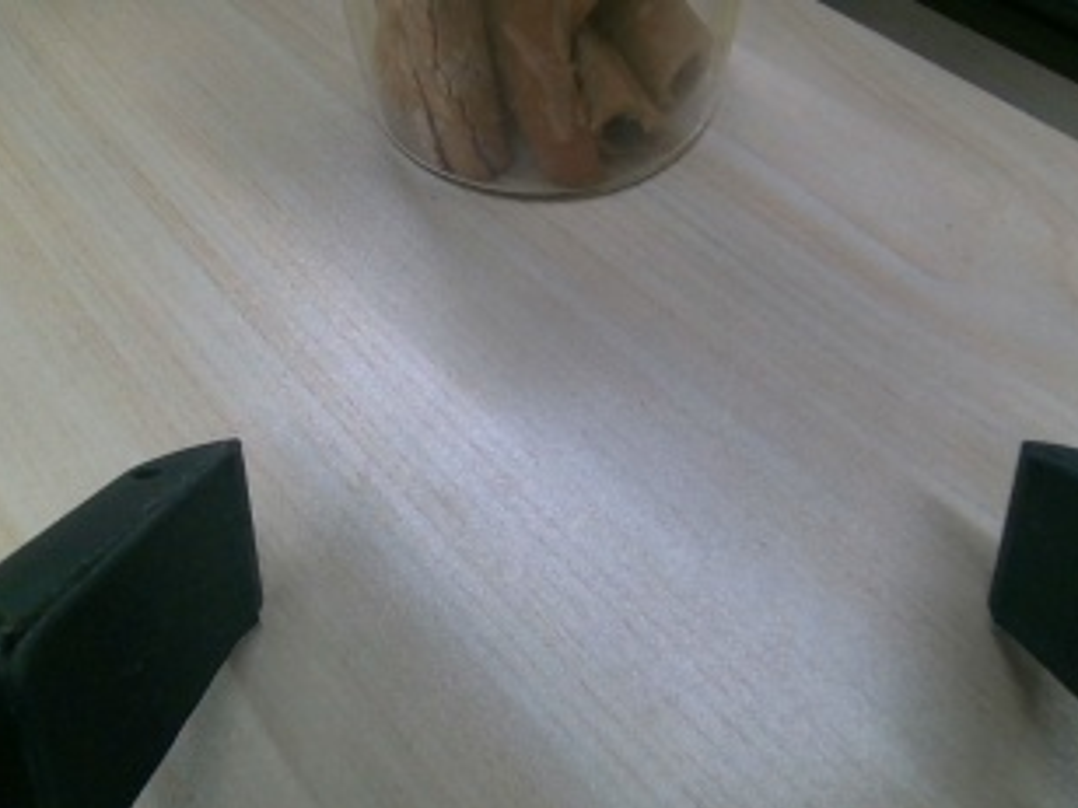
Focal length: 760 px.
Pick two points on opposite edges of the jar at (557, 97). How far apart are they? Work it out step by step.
Real span ≈ 5.6 cm
Edges: (376, 97), (715, 97)
Apparent span = 715 − 376 = 339 px
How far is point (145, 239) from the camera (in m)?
0.12
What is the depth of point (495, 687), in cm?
9.2
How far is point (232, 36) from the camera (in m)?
0.15
